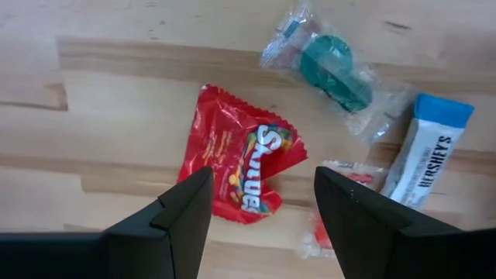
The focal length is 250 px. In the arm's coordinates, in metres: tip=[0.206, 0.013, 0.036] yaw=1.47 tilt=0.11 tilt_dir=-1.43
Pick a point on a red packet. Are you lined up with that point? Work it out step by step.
Red packet: pixel (245, 142)
Where the gripper would land: (272, 155)
Error right in the picture ≈ -0.014 m
Error up in the picture ≈ 0.004 m
Picture right, in the arm's axes = (cos(yaw), sin(yaw)) = (cos(1.47), sin(1.47)) = (0.101, 0.995)
Picture up, in the arm's axes = (-sin(yaw), cos(yaw)) = (-0.995, 0.101)
Move = error right * picture right + error up * picture up = -0.014 * (0.101, 0.995) + 0.004 * (-0.995, 0.101) = (-0.005, -0.014) m
Target = tip + move = (0.206, 0.013) + (-0.005, -0.014) = (0.201, -0.001) m
Distance to move = sqrt((-0.005)^2 + (-0.014)^2) = 0.015 m
Lined up (within 0.02 m)? 0.015 < 0.02, so yes
